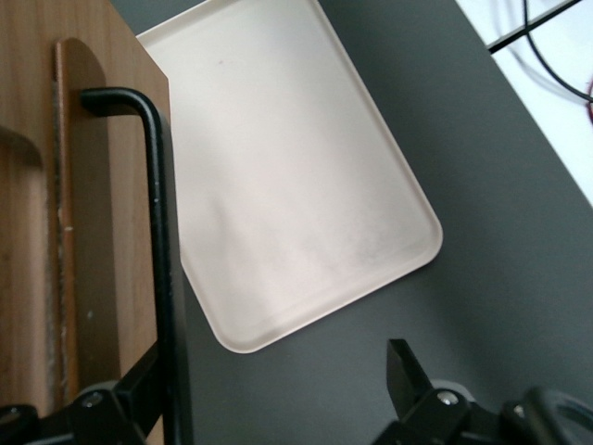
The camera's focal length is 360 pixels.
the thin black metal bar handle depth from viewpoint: 13.0 cm
